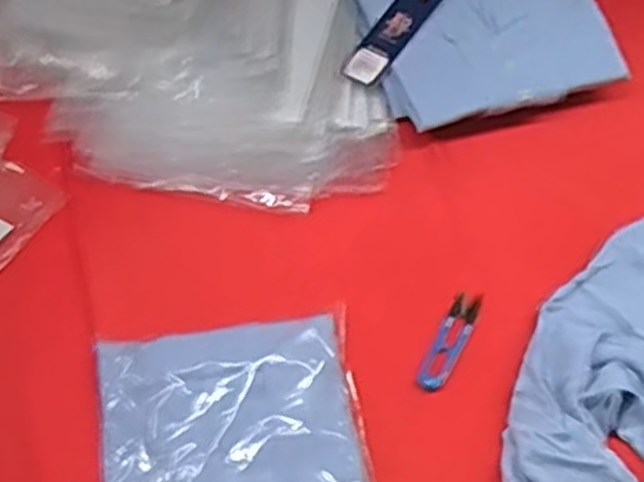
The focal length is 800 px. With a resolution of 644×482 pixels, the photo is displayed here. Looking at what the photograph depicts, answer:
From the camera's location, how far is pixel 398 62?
83.3 cm

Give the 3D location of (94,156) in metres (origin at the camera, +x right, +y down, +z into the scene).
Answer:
(-0.226, -0.083, 0.780)

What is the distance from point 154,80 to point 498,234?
0.361 metres

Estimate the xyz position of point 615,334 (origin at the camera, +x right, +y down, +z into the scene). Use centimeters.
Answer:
(24.1, 8.0, 70.8)

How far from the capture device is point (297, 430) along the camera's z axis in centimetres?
62.9

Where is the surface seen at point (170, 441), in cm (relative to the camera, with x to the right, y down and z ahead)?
(-11.9, 15.7, 61.2)

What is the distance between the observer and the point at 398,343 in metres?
0.731

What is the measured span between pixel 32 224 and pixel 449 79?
42.5 cm

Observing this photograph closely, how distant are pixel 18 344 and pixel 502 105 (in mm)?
502

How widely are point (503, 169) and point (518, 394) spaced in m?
0.243

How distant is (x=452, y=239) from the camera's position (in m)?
0.786

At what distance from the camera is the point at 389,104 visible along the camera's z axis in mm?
827

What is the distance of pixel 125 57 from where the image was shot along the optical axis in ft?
2.548

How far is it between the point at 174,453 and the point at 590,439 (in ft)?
1.054

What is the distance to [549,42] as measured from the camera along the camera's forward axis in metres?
0.818

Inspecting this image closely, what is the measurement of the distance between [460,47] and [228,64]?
227 mm

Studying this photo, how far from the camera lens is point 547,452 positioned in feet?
2.088

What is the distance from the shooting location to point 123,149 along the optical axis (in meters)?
0.779
